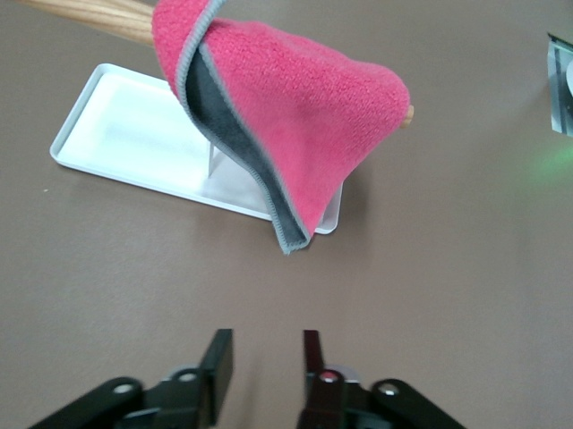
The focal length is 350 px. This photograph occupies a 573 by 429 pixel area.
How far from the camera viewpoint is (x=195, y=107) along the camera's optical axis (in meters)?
0.20

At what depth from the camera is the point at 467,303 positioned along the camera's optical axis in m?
0.32

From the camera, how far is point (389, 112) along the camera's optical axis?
0.20 m

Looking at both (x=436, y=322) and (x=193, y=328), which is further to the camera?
(x=436, y=322)

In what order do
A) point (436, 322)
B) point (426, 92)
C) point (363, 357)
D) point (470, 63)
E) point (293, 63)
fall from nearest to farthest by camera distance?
point (293, 63) < point (363, 357) < point (436, 322) < point (426, 92) < point (470, 63)

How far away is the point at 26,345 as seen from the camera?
8.90 inches

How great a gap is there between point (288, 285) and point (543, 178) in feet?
1.10

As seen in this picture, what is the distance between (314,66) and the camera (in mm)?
188

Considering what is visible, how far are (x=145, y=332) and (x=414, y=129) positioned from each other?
330 mm

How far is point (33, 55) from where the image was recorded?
30.7cm

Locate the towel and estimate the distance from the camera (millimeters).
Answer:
(304, 99), 196 millimeters

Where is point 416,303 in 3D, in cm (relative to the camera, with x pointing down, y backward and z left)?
(7.5, -30.4, -11.2)

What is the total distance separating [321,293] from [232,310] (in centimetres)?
7.4

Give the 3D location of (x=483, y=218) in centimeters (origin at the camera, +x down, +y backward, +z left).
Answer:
(0.0, -35.8, -20.2)

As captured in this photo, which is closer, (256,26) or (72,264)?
(256,26)

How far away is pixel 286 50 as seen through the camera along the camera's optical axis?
0.18 metres

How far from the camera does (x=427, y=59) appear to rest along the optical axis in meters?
0.43

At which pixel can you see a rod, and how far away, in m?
(99, 13), 0.178 m

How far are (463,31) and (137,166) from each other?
460 mm
